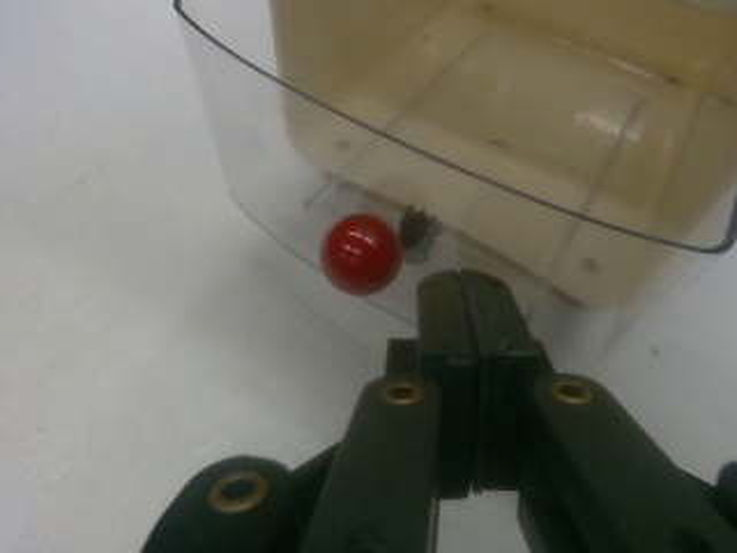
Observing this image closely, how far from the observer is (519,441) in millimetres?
71

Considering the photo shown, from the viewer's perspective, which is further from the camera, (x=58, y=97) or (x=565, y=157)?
(x=58, y=97)

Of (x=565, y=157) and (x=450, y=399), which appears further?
(x=565, y=157)

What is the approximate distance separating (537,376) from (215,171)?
15.8cm

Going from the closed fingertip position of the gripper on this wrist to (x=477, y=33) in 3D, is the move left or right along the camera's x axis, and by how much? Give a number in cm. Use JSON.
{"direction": "right", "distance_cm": 3.2}

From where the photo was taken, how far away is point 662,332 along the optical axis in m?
0.16

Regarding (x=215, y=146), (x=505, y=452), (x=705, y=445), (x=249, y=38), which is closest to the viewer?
(x=505, y=452)

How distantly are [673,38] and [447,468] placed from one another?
0.749 ft

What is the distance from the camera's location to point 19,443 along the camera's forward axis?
138 millimetres

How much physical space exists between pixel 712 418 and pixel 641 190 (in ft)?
0.27

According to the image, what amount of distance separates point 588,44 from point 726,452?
185 millimetres

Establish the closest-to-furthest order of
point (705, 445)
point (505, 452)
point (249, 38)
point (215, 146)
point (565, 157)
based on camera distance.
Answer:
point (505, 452)
point (705, 445)
point (565, 157)
point (215, 146)
point (249, 38)

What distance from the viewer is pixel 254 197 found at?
0.18m

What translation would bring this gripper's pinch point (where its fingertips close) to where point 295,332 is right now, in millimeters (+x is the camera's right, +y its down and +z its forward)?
(-41, 11, 48)

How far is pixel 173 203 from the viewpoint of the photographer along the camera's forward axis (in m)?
0.19

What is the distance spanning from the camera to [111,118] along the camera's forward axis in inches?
8.29

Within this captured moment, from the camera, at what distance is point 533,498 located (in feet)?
0.22

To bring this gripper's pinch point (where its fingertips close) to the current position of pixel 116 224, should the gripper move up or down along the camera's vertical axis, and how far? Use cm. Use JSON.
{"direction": "up", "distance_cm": 2.4}

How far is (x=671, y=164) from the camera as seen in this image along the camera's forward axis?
0.599ft

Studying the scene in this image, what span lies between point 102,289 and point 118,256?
13 millimetres

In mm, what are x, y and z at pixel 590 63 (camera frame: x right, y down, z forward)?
(103, -98, 221)

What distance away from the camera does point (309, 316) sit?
0.16 meters

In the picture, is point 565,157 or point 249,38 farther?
point 249,38

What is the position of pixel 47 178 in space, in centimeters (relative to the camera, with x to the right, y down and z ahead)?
(-11.5, -3.5, 19.1)

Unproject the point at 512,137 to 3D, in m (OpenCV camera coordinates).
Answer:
(0.056, -0.054, 0.189)

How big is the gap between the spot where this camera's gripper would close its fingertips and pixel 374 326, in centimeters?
5.3

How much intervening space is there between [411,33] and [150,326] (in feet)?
0.51
